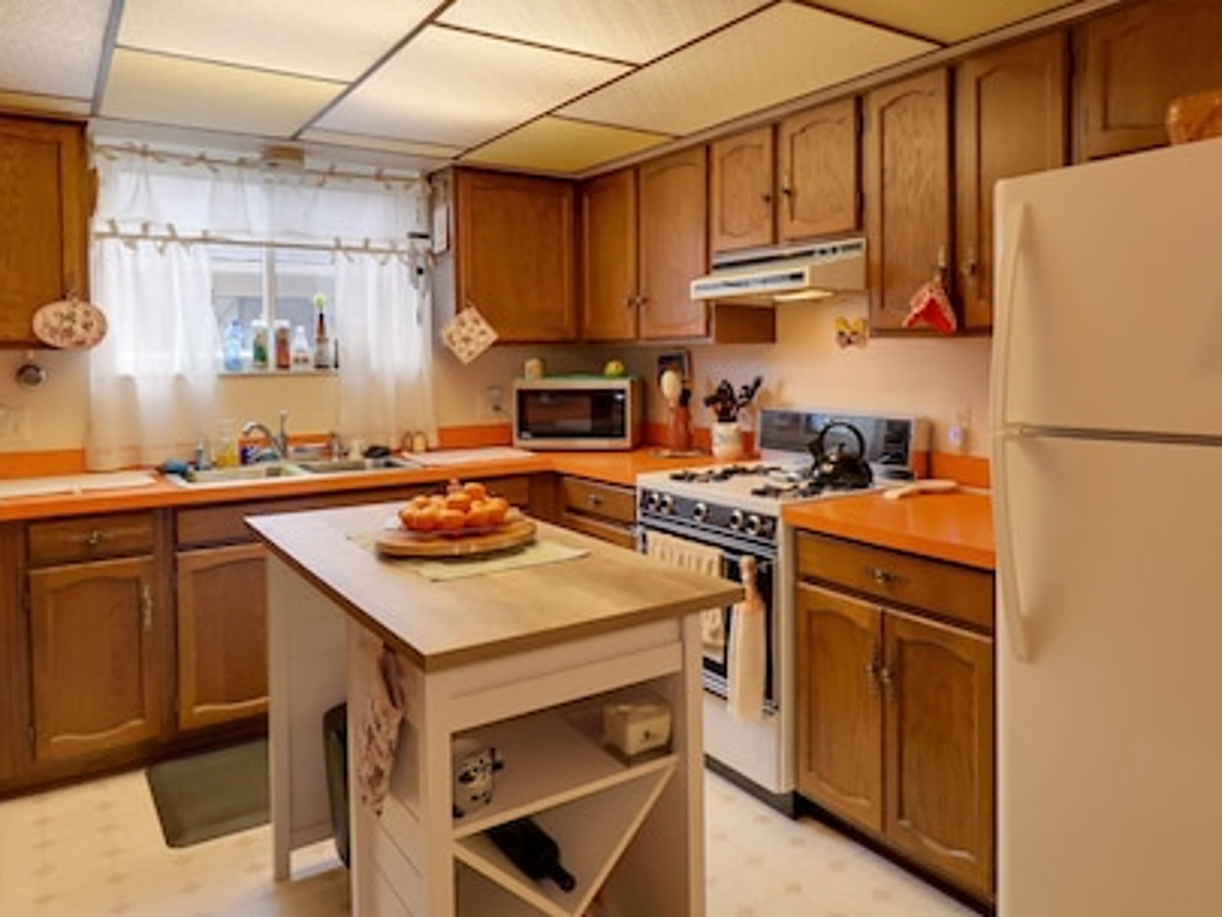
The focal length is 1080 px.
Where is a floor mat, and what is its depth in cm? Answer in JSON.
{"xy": [212, 794], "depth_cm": 302.2}
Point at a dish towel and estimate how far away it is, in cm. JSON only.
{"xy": [749, 650], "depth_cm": 278.0}
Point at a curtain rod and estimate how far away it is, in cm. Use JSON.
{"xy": [254, 242], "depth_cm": 383.4}
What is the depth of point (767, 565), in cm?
281.4
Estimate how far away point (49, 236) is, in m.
3.332
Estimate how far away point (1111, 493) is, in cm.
194.2
